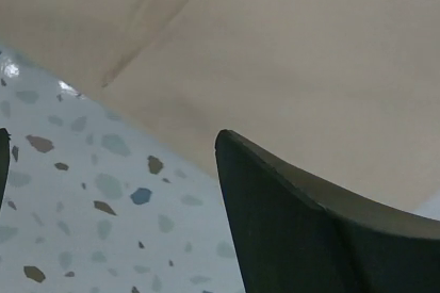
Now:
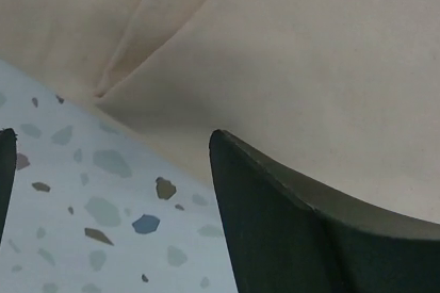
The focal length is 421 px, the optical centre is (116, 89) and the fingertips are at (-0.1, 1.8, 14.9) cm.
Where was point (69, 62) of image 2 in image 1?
[83, 66]
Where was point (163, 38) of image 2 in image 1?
[147, 44]
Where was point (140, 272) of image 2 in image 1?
[137, 239]
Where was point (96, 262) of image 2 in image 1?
[103, 232]
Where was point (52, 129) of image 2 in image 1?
[71, 119]
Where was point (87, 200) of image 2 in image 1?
[96, 177]
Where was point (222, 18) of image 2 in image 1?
[186, 29]
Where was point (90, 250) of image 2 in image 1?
[98, 221]
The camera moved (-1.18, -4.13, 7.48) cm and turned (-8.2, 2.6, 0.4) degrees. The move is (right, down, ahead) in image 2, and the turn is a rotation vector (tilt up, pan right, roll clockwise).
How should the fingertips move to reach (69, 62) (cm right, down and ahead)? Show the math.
In image 1: (83, 66)
Lens distortion: small
Corrected for the turn = (83, 66) rotated by (8.2, -2.6, -0.4) degrees = (63, 5)
Parallax in y = 5 - 62 = -57 px
Pixels from centre = 5 - 89 = -84 px
Depth = (focal length × move down - pixels from centre × move ahead) / parallax = (421 × (-4.13) - (-84) × 7.48) / (-57) = (-1738.73 - (-628.32)) / (-57) = -1110.41 / (-57) = 19.5 cm
Right of the camera = (x - centre x) × depth / focal length = (69 - 116) × 19.5 / 421 = -2.2 cm
Down from the camera = (y - centre y) × depth / focal length = (62 - 89) × 19.5 / 421 = -1.3 cm
Offset = (right, down, depth) - fingertips = (-2.2, -1.3, 19.5) - (-0.1, 1.8, 14.9) = (-2.1, -3.1, 4.6) cm
Between the fingers? no
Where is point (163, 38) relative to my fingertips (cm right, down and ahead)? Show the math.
In image 1: (147, 44)
Lens distortion: small
Corrected for the turn = (147, 44) rotated by (8.2, -2.6, -0.4) degrees = (128, -18)
Parallax in y = -18 - 38 = -56 px
Pixels from centre = -18 - 89 = -107 px
Depth = (focal length × move down - pixels from centre × move ahead) / parallax = (421 × (-4.13) - (-107) × 7.48) / (-56) = (-1738.73 - (-800.36)) / (-56) = -938.37 / (-56) = 16.8 cm
Right of the camera = (x - centre x) × depth / focal length = (163 - 116) × 16.8 / 421 = 1.9 cm
Down from the camera = (y - centre y) × depth / focal length = (38 - 89) × 16.8 / 421 = -2.0 cm
Offset = (right, down, depth) - fingertips = (1.9, -2.0, 16.8) - (-0.1, 1.8, 14.9) = (2.0, -3.8, 1.9) cm
Between the fingers? no
